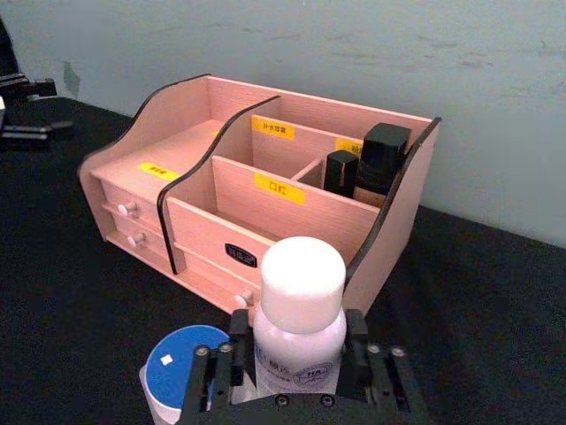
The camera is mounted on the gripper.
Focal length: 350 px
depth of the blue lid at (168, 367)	206 mm.
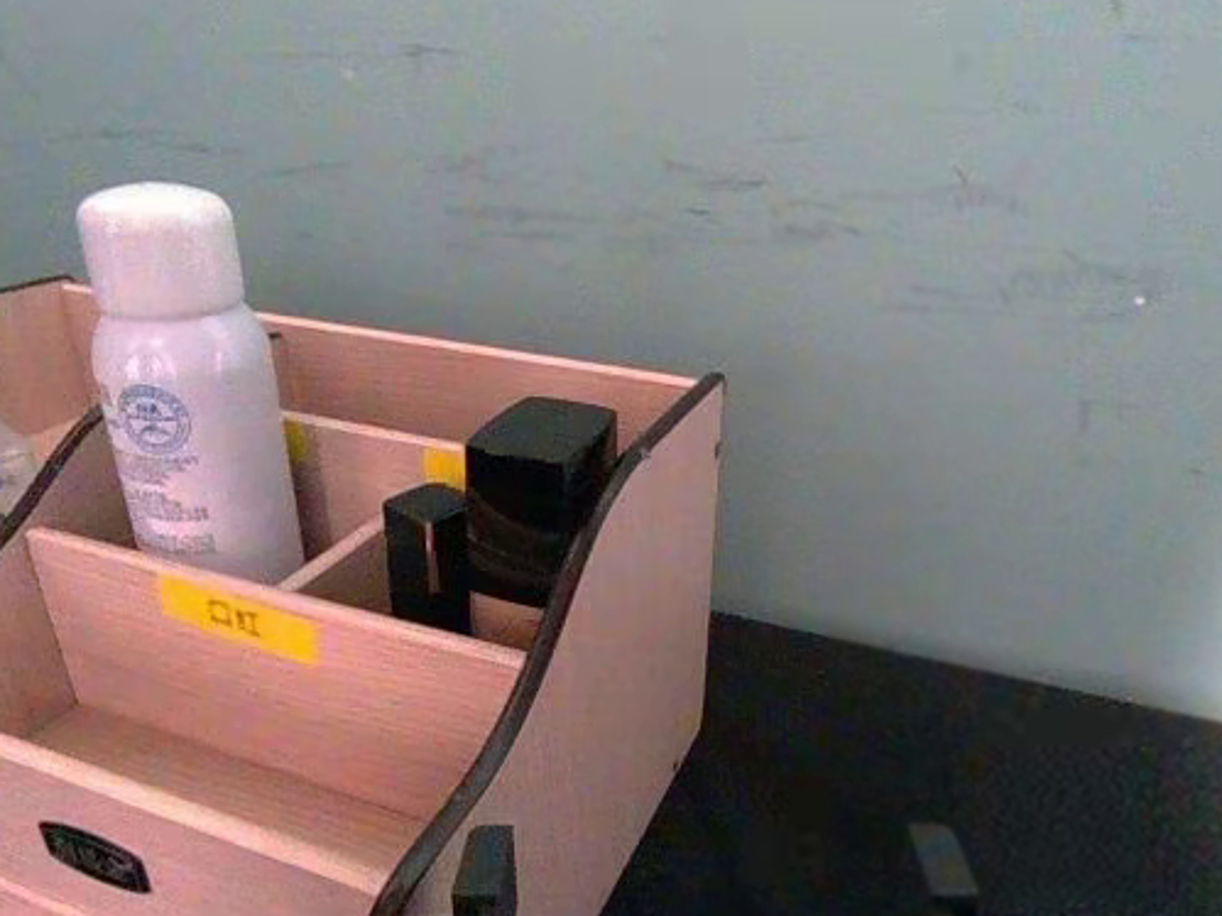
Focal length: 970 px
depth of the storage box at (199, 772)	270 mm.
